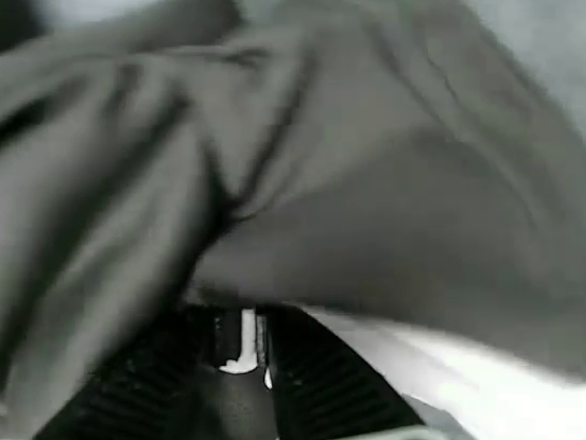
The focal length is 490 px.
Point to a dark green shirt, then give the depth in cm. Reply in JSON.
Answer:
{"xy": [251, 152], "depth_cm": 10.9}

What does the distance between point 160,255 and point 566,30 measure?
95mm

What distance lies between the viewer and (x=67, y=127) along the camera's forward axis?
0.10 metres

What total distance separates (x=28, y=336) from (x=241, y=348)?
0.05 meters

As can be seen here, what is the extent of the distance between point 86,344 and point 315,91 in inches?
2.94

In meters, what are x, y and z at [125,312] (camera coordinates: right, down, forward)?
(-0.036, 0.020, 0.103)

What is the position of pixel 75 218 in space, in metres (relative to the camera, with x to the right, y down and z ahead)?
(-0.047, 0.000, 0.103)

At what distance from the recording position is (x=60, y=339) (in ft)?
0.34

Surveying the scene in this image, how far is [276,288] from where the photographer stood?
0.12 meters

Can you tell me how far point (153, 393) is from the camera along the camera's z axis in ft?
0.29

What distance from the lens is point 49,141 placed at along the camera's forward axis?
99 mm

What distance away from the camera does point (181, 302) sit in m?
0.12

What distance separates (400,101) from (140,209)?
63 millimetres

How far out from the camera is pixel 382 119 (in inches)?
4.38

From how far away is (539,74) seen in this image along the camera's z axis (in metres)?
0.10
